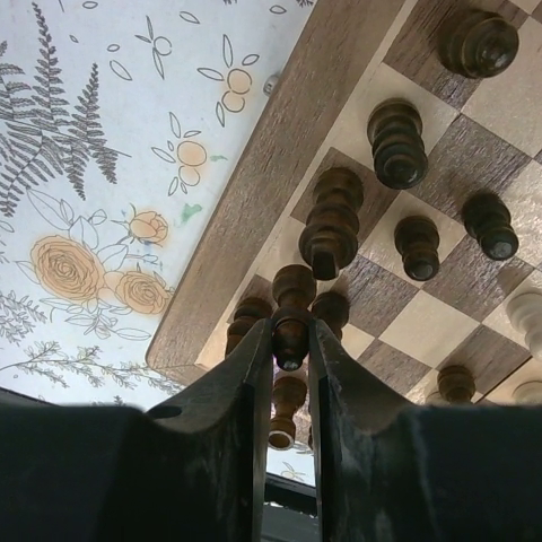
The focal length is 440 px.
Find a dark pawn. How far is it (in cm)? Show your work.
Location: (486, 215)
Endpoints: (468, 234), (509, 221)
Size in pixels = √((509 − 468)² + (234 − 221)²) = 43 px
Real size ≈ 1.3 cm
Depth = focal length × real size ÷ size in pixels = 440 × 1.3 ÷ 43 = 13.3 cm
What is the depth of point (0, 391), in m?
0.29
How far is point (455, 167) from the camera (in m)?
0.15
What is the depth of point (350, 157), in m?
0.15
